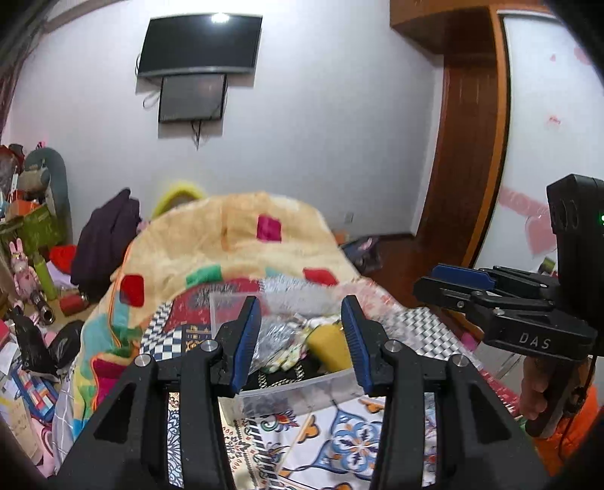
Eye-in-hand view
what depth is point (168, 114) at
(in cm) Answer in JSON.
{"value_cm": 102.0}
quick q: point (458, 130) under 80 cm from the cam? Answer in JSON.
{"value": false}
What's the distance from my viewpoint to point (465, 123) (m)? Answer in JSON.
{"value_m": 1.481}
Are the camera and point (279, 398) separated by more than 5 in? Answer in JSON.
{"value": true}
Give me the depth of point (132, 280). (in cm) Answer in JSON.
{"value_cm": 50.0}
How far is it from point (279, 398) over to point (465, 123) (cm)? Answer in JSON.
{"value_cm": 231.4}
